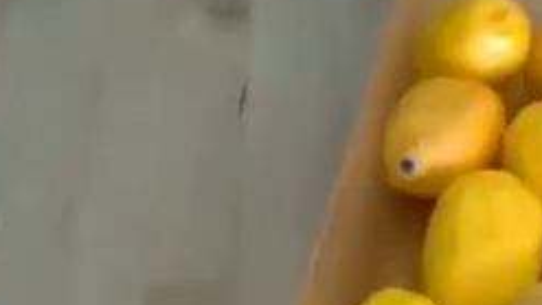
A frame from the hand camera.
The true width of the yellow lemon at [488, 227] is 0.057 m.
